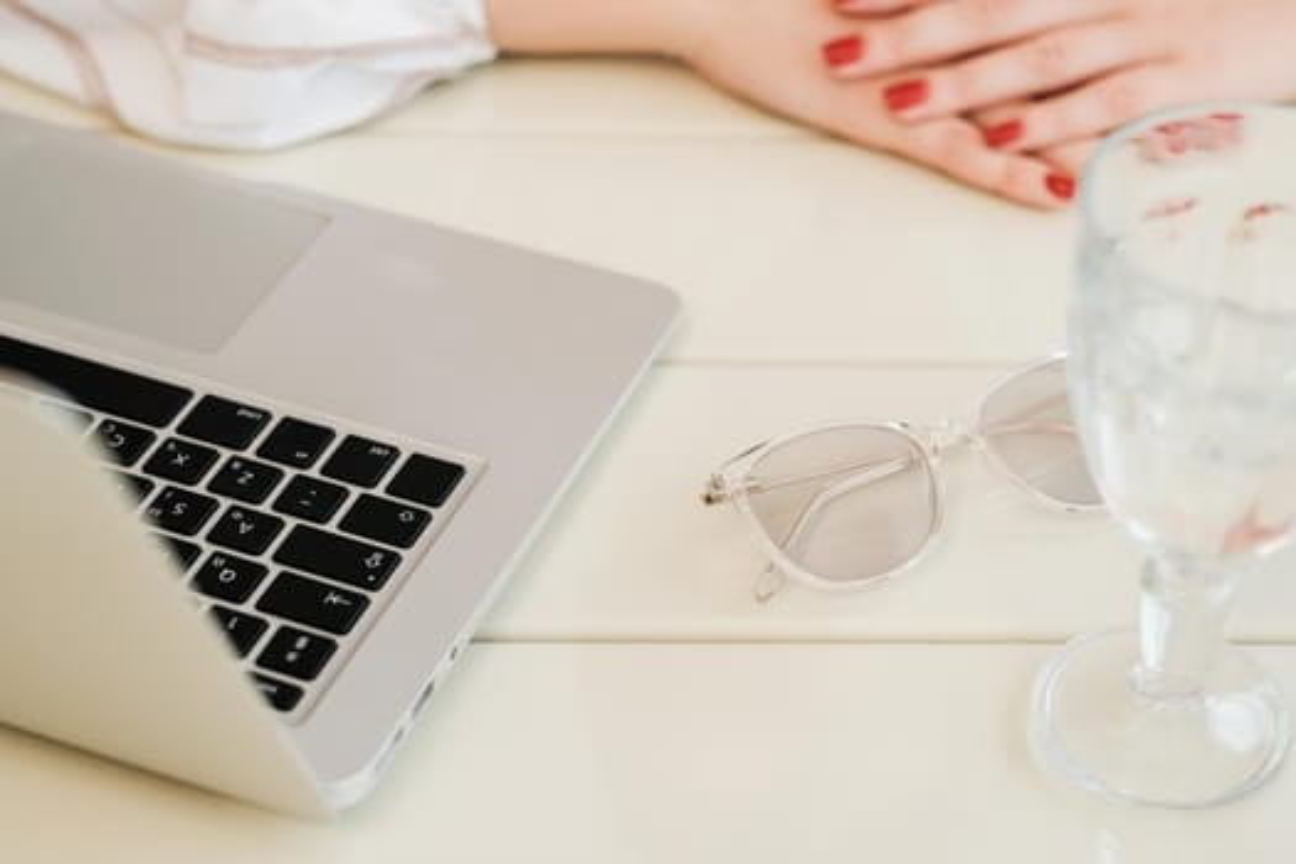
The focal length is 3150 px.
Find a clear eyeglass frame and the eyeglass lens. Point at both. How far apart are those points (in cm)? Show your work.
Clear eyeglass frame: at (914, 452), depth ≈ 83.7 cm
Eyeglass lens: at (845, 502), depth ≈ 83.8 cm
Gap across the image ≈ 2.3 cm
Depth gap = 83.8 - 83.7 = 0.1 cm
Distance = √(gap across the image² + depth gap²) = √(2.3² + 0.1²) = 2.3 cm
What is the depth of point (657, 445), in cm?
85.1
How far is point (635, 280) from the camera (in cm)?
89.0
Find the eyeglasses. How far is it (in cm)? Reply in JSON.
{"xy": [894, 485], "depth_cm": 83.1}
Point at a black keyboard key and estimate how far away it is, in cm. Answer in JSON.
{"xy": [336, 556], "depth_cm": 79.1}
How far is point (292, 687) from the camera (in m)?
0.764
